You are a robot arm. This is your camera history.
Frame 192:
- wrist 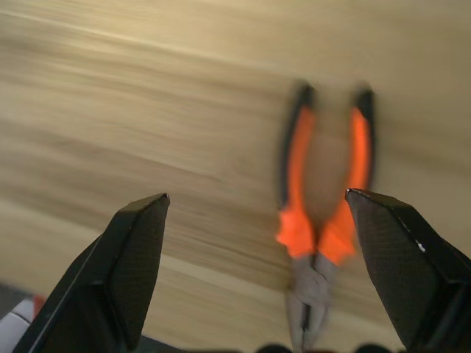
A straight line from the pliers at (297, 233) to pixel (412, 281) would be 10.2 cm long.
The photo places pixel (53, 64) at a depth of 21.2 cm.
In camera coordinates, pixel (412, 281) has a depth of 6.9 cm.
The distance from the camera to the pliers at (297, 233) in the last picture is 17.1 cm.
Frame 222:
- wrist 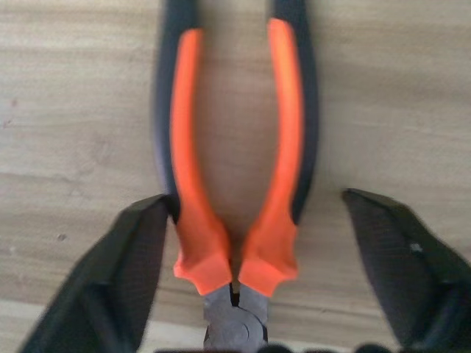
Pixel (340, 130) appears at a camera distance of 9.9 cm.
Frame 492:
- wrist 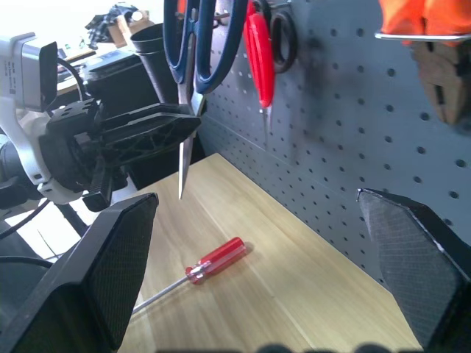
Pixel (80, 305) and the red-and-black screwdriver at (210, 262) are 32.7 cm apart.
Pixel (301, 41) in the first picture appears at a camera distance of 19.5 cm.
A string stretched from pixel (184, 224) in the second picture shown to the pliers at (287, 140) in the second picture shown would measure 4.2 cm.
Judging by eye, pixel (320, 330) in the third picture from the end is 17.5 cm from the camera.
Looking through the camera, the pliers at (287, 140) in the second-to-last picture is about 9.0 cm away.
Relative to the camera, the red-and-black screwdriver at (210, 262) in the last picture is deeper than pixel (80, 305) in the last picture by 31.6 cm.
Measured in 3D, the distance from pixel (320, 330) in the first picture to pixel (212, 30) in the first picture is 20.9 cm.
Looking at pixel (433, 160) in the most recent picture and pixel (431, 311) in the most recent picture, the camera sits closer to pixel (431, 311) in the most recent picture.
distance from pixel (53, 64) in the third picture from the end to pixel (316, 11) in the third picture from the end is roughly 19.3 cm
